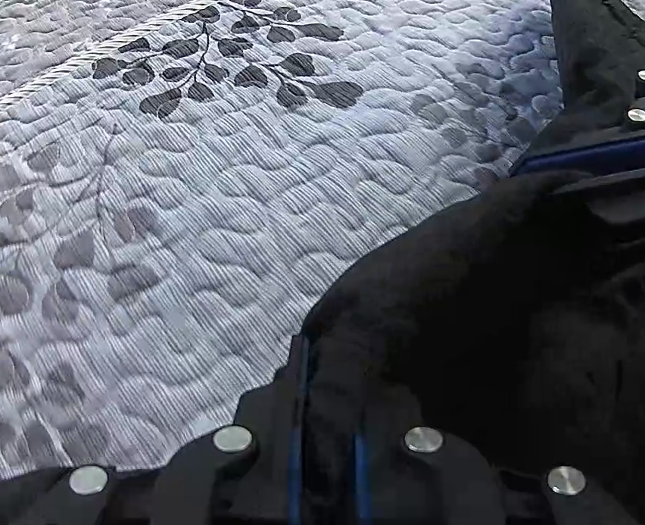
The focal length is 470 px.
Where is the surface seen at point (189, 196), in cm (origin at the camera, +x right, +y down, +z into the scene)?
(-6.8, -3.3, 23.0)

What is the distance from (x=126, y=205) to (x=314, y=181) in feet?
0.326

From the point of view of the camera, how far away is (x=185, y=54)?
0.271m

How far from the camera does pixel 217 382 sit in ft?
0.642

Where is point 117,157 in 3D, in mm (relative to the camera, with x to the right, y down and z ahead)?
(-112, -56, 234)

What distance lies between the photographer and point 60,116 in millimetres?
243

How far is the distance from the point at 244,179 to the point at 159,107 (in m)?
0.074

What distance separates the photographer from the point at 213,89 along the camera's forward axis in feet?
0.857

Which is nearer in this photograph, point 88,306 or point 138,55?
point 88,306

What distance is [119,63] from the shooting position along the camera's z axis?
264 millimetres

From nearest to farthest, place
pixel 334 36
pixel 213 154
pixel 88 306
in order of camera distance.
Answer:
pixel 88 306, pixel 213 154, pixel 334 36

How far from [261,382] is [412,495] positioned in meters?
0.136

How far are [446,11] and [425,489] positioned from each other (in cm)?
34.3

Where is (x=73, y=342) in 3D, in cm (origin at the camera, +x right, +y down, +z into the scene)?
(-11.5, 3.8, 19.3)

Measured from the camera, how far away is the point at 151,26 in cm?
28.0

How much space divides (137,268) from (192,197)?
0.046 metres

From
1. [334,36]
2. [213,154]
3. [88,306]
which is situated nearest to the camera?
[88,306]

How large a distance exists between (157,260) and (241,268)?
0.041m

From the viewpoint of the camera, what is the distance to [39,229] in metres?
0.212

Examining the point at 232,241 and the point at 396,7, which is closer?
the point at 232,241

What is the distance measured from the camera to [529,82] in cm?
29.0

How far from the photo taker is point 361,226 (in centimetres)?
23.3
